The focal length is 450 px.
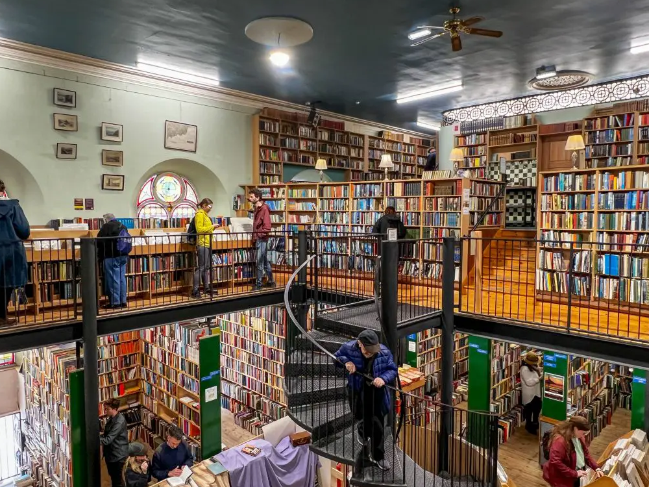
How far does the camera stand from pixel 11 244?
4767 mm

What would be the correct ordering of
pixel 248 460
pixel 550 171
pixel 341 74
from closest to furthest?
pixel 248 460, pixel 550 171, pixel 341 74

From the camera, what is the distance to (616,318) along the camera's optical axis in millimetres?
5655

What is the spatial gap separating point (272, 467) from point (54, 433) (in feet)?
10.9

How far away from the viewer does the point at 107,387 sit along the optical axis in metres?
7.58

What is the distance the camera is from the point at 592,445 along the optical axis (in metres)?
7.34

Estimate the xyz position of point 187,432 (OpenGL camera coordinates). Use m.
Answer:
(-2.12, -2.93, -7.03)

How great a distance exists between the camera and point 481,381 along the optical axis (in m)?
7.27

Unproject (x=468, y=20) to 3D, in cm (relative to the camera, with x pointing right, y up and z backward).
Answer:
(172, 268, -543)

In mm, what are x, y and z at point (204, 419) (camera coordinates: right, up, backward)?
(-1740, -2547, -6563)

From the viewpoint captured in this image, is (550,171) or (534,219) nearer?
(550,171)

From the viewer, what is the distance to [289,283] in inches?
194

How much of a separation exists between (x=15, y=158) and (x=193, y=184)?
11.4 ft

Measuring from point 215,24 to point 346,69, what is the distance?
2726mm

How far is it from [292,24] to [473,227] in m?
4.43

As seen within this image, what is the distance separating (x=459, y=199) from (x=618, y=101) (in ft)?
15.5

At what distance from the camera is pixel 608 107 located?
31.8ft

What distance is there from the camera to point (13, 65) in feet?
23.4

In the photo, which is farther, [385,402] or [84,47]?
[84,47]

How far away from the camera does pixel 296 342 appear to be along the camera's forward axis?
5030 mm

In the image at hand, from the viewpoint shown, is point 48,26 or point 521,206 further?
point 521,206

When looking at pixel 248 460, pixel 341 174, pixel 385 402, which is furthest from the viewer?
pixel 341 174

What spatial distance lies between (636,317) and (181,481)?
5.92 m
